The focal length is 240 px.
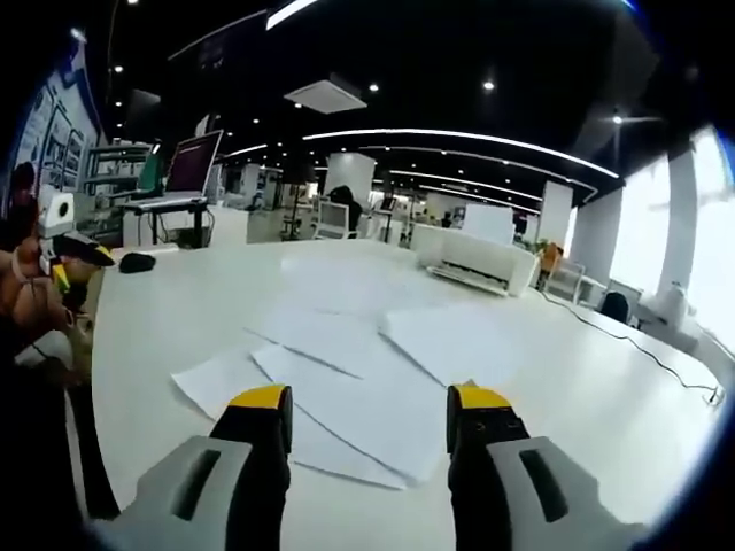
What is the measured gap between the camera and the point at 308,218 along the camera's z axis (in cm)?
439.8

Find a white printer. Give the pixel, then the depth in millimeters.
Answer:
(477, 263), 736 millimeters

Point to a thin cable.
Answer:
(644,351)

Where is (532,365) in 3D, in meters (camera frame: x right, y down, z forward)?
(0.252, 0.133, 0.292)

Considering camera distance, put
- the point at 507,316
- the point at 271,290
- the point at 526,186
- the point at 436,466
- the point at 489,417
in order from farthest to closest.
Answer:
1. the point at 526,186
2. the point at 507,316
3. the point at 271,290
4. the point at 436,466
5. the point at 489,417

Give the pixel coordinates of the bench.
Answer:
(597, 413)

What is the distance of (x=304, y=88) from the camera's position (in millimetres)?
2412

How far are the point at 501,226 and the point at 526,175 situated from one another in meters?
5.228

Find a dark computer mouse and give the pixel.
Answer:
(137, 263)

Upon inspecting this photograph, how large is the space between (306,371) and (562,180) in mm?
6086

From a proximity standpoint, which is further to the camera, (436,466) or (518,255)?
(518,255)

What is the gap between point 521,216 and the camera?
478.5cm

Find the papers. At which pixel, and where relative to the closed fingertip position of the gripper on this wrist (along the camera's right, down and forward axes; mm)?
[356,367], offset (-24, 43, 127)

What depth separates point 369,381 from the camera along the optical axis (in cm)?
23.5

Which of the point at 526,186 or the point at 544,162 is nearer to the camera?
the point at 544,162

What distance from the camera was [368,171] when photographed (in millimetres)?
5187

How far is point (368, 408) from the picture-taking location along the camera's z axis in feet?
0.649

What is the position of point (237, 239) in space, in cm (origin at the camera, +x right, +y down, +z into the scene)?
(-121.8, -36.9, 200.3)

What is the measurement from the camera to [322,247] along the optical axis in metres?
0.857

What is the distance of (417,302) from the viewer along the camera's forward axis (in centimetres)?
48.2

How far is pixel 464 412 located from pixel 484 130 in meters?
4.467

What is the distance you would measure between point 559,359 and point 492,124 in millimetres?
4114
